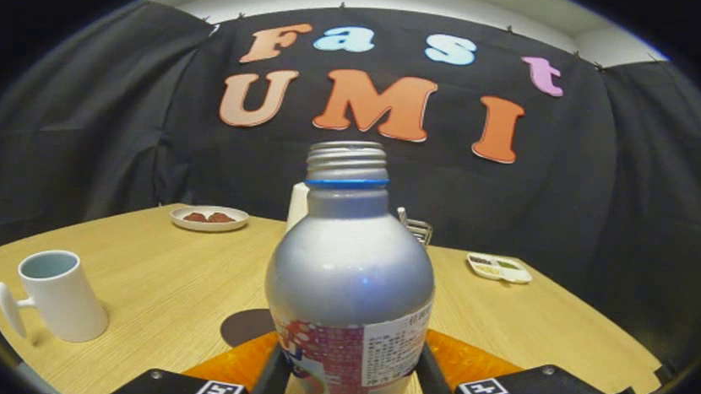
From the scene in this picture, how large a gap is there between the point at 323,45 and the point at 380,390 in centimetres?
104.8

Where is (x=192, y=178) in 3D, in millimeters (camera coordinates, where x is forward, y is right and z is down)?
(956, -625, -104)

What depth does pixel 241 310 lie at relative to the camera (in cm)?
29.5

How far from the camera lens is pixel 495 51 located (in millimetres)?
715

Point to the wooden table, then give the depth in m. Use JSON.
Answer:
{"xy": [176, 300], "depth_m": 0.271}

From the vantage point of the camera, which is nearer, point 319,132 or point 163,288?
point 163,288

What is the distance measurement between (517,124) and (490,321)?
70.4 centimetres

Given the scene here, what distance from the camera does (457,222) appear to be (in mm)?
789

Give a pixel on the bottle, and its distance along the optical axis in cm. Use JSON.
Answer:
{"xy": [350, 300], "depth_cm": 8.2}

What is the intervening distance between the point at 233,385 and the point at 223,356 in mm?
36

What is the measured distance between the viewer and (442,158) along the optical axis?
786 mm

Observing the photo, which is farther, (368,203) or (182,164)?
(182,164)

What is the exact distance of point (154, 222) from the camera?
634 mm

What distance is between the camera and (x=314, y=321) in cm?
8.4

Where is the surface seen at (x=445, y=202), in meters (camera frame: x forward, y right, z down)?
(0.793, 0.288, 0.015)

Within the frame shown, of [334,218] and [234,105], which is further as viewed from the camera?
[234,105]

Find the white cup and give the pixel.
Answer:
(58, 295)

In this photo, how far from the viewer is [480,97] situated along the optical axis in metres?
0.74

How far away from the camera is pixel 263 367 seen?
88mm

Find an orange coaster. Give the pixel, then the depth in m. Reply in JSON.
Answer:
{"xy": [471, 359], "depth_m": 0.091}

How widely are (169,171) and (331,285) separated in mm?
1114
